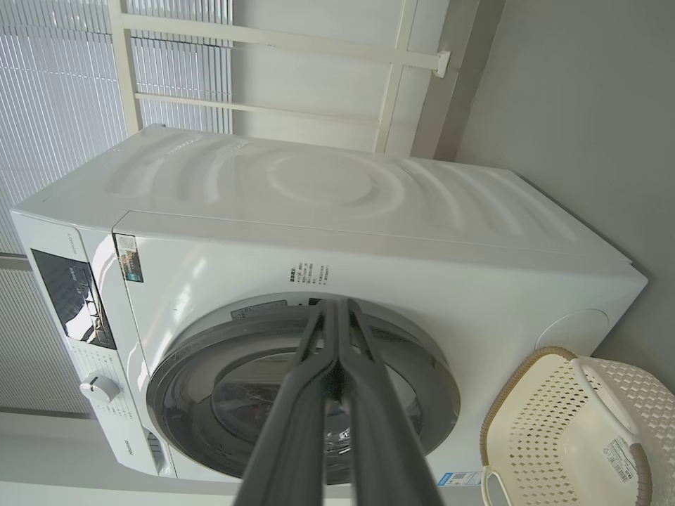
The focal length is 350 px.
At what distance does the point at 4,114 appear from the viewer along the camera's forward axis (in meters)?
1.258

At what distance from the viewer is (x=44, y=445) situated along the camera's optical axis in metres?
1.906

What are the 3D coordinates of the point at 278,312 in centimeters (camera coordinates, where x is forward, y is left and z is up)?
(40.5, 7.1, -7.1)

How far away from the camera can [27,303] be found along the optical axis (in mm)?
1673

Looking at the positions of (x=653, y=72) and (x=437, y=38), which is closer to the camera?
(x=653, y=72)

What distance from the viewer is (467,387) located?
546mm

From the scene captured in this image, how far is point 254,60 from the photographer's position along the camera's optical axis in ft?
3.903

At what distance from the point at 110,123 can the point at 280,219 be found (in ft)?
4.032

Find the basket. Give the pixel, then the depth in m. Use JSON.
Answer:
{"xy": [552, 422], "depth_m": 0.564}

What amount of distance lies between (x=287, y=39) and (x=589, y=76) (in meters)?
0.850

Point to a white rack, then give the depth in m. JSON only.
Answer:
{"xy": [271, 42], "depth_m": 1.129}

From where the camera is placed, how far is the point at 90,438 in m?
1.987

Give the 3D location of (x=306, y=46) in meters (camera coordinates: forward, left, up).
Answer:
(1.126, 0.098, 0.647)

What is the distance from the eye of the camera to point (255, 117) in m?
1.303

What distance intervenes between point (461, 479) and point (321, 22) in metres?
1.322

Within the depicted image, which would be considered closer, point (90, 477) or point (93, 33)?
point (93, 33)

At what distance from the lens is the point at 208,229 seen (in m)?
0.402

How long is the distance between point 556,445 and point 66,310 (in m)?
0.795

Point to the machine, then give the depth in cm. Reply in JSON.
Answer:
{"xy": [334, 190], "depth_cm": 55.8}

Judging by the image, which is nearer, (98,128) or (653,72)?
(653,72)
